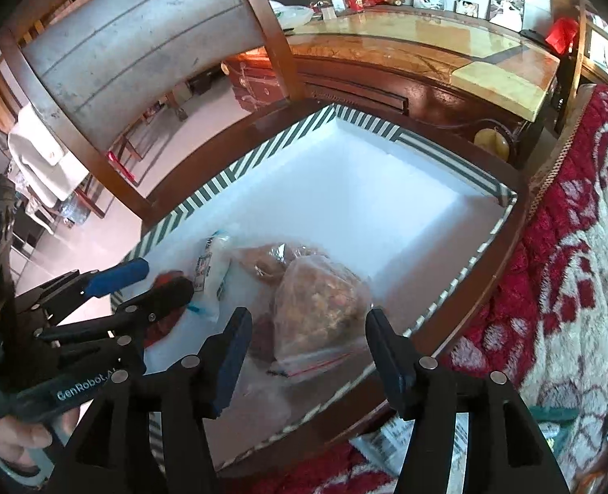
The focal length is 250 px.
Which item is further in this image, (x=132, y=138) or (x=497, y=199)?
(x=132, y=138)

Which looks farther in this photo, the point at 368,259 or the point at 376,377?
the point at 368,259

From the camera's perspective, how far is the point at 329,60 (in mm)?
529

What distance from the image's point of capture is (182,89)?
1787mm

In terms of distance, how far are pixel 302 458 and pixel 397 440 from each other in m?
0.063

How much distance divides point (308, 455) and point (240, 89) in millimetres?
1465

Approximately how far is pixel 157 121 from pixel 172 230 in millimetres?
2351

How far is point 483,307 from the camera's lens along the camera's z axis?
0.158m

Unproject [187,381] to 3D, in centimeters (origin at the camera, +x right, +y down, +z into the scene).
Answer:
(-3.6, 4.1, 6.4)

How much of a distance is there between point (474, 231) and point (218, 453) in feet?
0.843

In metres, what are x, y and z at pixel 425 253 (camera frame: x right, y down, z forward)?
(0.090, 0.005, 0.173)

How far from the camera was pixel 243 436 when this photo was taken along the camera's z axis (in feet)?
0.443

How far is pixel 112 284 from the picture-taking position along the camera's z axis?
0.497ft

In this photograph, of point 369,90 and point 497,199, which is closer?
point 497,199

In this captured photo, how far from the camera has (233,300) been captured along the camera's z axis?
186 millimetres

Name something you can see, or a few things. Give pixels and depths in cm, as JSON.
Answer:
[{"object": "zip bag", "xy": [319, 306], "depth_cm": 12.2}, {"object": "knotted bag", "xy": [270, 261], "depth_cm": 15.8}]

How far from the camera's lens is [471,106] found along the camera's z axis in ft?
1.088

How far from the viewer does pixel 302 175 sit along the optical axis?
0.827ft
